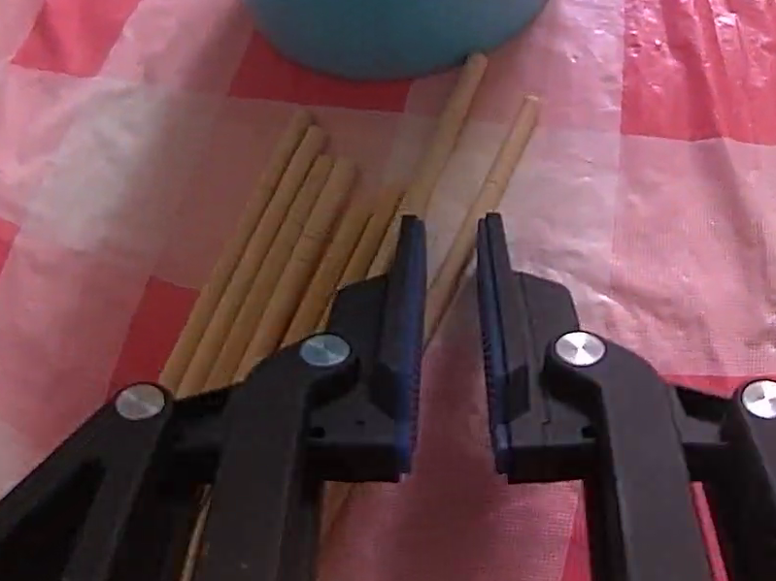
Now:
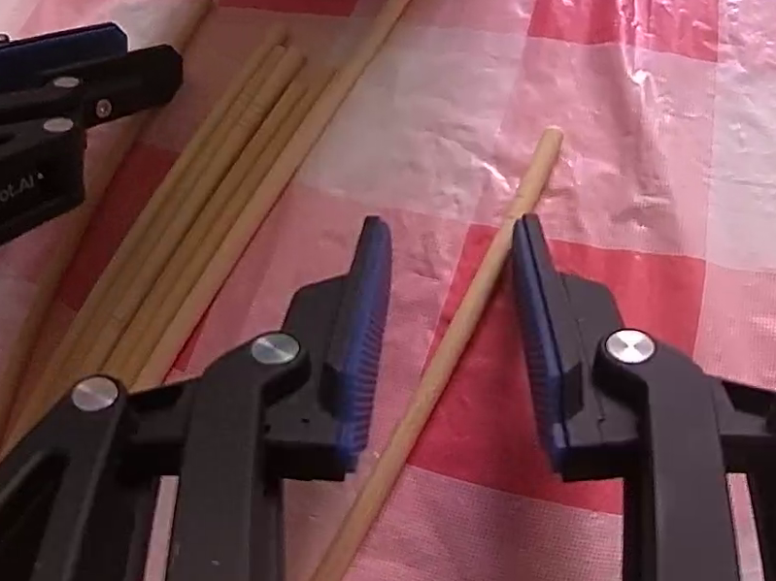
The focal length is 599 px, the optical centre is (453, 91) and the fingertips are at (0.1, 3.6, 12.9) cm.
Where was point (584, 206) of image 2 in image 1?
[717, 333]
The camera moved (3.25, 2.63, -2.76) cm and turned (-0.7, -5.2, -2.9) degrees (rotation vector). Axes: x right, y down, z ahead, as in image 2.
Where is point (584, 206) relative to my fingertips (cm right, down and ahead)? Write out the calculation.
In image 1: (717, 333)
Lens distortion: too large to triangulate
Estimated depth ≈ 13.2 cm
Right of the camera = (x - centre x) * depth / focal length = (584 - 453) * 13.2 / 599 = 2.9 cm
Down from the camera = (y - centre y) * depth / focal length = (206 - 91) * 13.2 / 599 = 2.5 cm
From the fingertips = (right, down, depth) - fingertips = (2.9, 2.5, 13.2) - (0.1, 3.6, 12.9) = (2.8, -1.1, 0.3) cm
Between the fingers? maybe
